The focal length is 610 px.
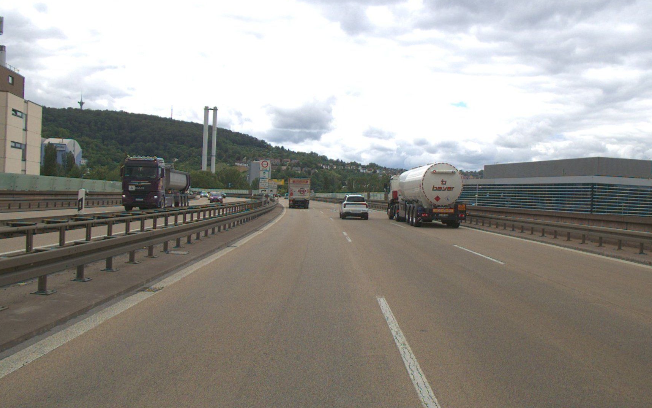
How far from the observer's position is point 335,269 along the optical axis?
521 inches

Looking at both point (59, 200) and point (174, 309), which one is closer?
point (174, 309)

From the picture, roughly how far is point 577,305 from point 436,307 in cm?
220

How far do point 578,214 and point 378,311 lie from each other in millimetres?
18781

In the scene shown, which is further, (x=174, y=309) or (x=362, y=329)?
(x=174, y=309)

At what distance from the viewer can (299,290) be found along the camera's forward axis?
1021 cm

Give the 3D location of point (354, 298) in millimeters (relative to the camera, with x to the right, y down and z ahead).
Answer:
(433, 1391, 9499)

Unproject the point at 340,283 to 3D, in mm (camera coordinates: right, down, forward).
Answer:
(265, 1363, 11000)

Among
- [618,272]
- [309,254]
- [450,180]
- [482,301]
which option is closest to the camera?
[482,301]

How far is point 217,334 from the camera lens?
683 cm

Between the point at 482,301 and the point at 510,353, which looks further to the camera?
the point at 482,301

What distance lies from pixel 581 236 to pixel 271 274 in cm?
1662

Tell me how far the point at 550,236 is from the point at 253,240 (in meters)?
12.4

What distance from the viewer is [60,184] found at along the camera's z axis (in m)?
46.5

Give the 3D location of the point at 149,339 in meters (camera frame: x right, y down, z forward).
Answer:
(-1.88, 1.37, 6.60)

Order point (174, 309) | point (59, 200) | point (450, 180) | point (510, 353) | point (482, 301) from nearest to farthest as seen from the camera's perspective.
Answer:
1. point (510, 353)
2. point (174, 309)
3. point (482, 301)
4. point (450, 180)
5. point (59, 200)

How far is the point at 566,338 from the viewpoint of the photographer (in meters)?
6.98

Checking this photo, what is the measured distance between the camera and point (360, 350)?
6313 millimetres

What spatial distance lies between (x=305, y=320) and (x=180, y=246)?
32.0 ft

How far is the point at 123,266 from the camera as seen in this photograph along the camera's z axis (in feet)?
39.7

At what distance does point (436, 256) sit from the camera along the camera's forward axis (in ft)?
53.9

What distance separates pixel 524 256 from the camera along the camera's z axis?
1709 cm

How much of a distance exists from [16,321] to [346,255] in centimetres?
1033
